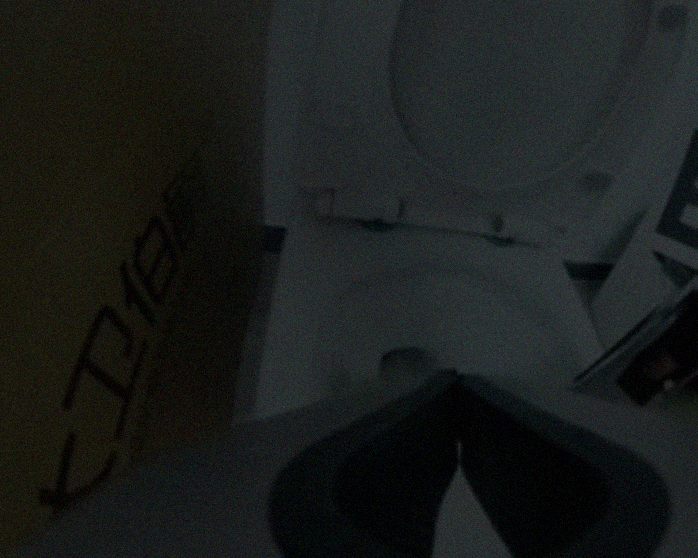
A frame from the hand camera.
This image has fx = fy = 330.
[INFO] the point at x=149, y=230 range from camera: 10 inches.
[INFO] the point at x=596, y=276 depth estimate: 34 inches.
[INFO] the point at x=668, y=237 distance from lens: 4 inches.
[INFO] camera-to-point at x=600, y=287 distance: 35 inches.
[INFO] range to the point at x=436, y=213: 14 inches.
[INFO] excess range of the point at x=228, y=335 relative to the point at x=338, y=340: 6 inches.
